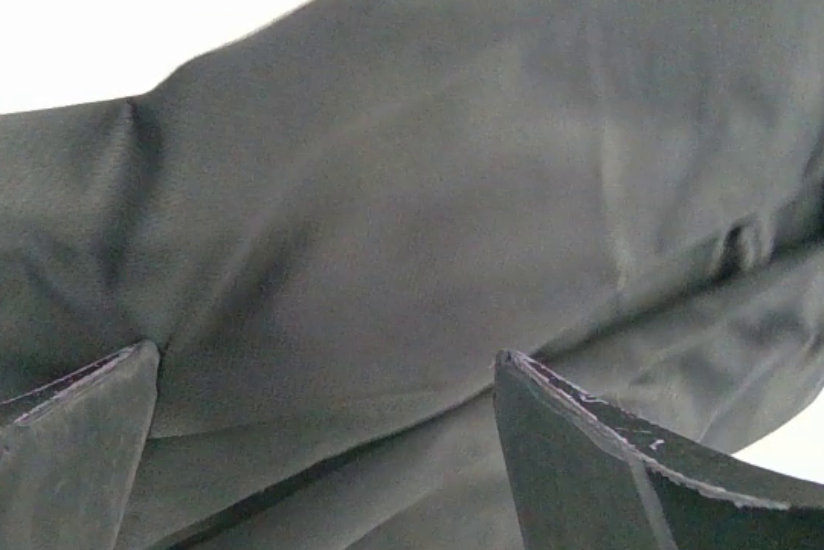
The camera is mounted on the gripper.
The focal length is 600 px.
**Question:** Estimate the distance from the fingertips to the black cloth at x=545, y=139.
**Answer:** I'd put it at 10.0 cm.

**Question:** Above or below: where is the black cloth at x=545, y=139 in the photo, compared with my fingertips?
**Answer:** In the photo, the black cloth at x=545, y=139 is above the fingertips.

